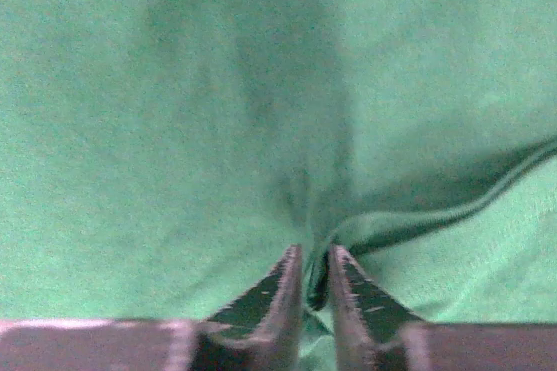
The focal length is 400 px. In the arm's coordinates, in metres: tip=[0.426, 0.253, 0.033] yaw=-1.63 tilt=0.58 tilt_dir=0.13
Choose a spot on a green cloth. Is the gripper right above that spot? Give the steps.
Green cloth: pixel (199, 119)
Where the gripper would land: (318, 237)
Error right in the image ≈ -0.045 m
Error up in the image ≈ 0.046 m
Image right, in the arm's axes = (cos(yaw), sin(yaw)) = (cos(-1.63), sin(-1.63)) = (-0.059, -0.998)
Image up, in the arm's axes = (-sin(yaw), cos(yaw)) = (0.998, -0.059)
Move = error right * image right + error up * image up = -0.045 * (-0.059, -0.998) + 0.046 * (0.998, -0.059) = (0.049, 0.042) m
Target = tip + move = (0.426, 0.253) + (0.049, 0.042) = (0.475, 0.295) m
Length of the move = sqrt(0.049^2 + 0.042^2) = 0.065 m
Lined up (within 0.02 m)? 0.065 >= 0.02, so no
